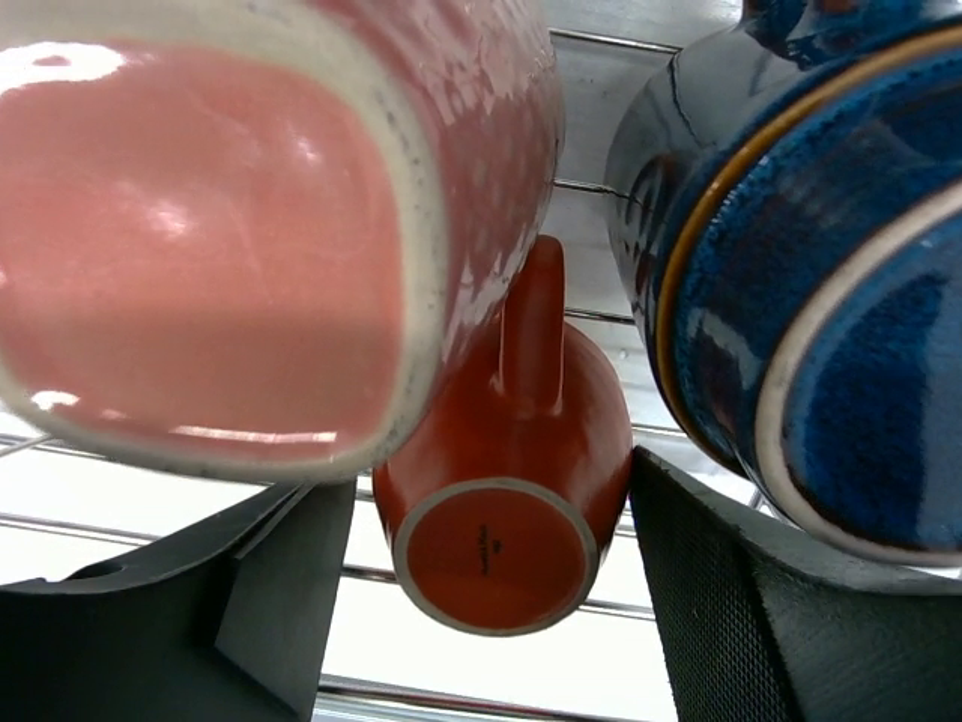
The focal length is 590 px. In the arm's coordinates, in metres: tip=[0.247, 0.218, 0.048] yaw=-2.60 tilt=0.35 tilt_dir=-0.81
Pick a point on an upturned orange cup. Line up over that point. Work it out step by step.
Upturned orange cup: at (504, 498)
Going straight down, the gripper lands at: (487, 441)
Offset right in the image ≈ 0.007 m
Offset up in the image ≈ 0.019 m, ignoring height (the point only appears below the landing spot because of the viewpoint)
Image right, in the arm's axes = (cos(yaw), sin(yaw)) = (cos(-2.60), sin(-2.60)) = (-0.857, -0.516)
Image up, in the arm's axes = (-sin(yaw), cos(yaw)) = (0.516, -0.857)
Move = offset right · image right + offset up · image up = 0.007 · (-0.857, -0.516) + 0.019 · (0.516, -0.857) = (0.004, -0.020) m
New position = tip + move = (0.247, 0.218) + (0.004, -0.020) = (0.251, 0.198) m
Distance to move = √(0.004² + (-0.020)²) = 0.02040 m
Lined up already (within 0.02 m)? 0.02040 ≥ 0.02, so no
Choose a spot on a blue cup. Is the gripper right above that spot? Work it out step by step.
Blue cup: at (812, 301)
Going straight down, the gripper lands at: (487, 441)
Offset right in the image ≈ 0.036 m
Offset up in the image ≈ 0.069 m
Image right, in the arm's axes = (cos(yaw), sin(yaw)) = (cos(-2.60), sin(-2.60)) = (-0.857, -0.516)
Image up, in the arm's axes = (-sin(yaw), cos(yaw)) = (0.516, -0.857)
Move = offset right · image right + offset up · image up = 0.036 · (-0.857, -0.516) + 0.069 · (0.516, -0.857) = (0.005, -0.078) m
New position = tip + move = (0.247, 0.218) + (0.005, -0.078) = (0.252, 0.140) m
Distance to move = √(0.005² + (-0.078)²) = 0.078 m
Lined up (within 0.02 m)? 0.078 ≥ 0.02, so no
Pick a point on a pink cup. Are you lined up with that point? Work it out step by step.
Pink cup: at (257, 226)
Going straight down, the gripper lands at: (487, 441)
Offset right in the image ≈ -0.010 m
Offset up in the image ≈ 0.079 m
Image right, in the arm's axes = (cos(yaw), sin(yaw)) = (cos(-2.60), sin(-2.60)) = (-0.857, -0.516)
Image up, in the arm's axes = (-sin(yaw), cos(yaw)) = (0.516, -0.857)
Move = offset right · image right + offset up · image up = -0.010 · (-0.857, -0.516) + 0.079 · (0.516, -0.857) = (0.049, -0.063) m
New position = tip + move = (0.247, 0.218) + (0.049, -0.063) = (0.296, 0.155) m
Distance to move = √(0.049² + (-0.063)²) = 0.080 m
Lined up (within 0.02 m)? 0.080 ≥ 0.02, so no
